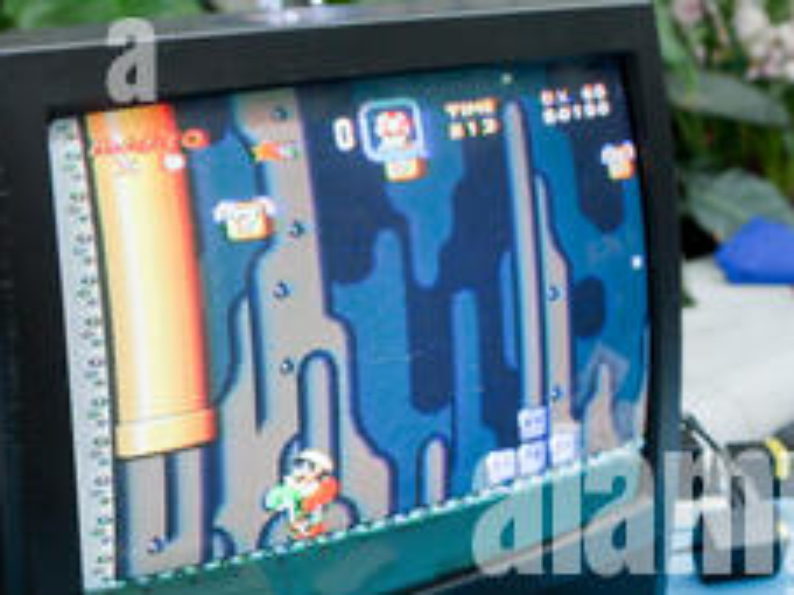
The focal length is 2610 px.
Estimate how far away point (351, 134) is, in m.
2.031
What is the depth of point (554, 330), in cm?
219.8
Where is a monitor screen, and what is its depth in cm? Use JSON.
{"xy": [344, 337], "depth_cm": 204.5}
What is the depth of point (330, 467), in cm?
206.8
